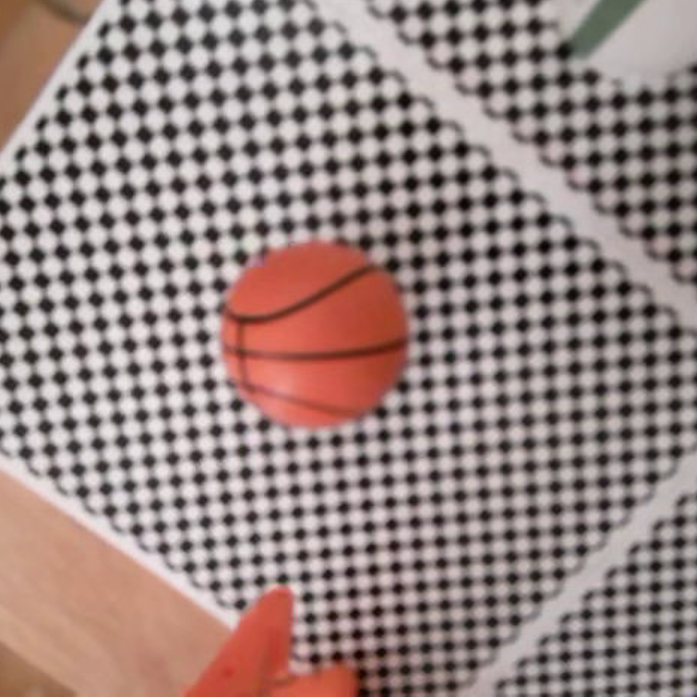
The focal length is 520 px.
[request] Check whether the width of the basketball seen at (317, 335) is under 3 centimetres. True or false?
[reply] false
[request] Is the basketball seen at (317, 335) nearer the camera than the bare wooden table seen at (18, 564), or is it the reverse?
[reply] basketball
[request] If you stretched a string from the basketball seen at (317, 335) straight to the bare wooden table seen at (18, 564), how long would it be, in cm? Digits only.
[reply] 18.3
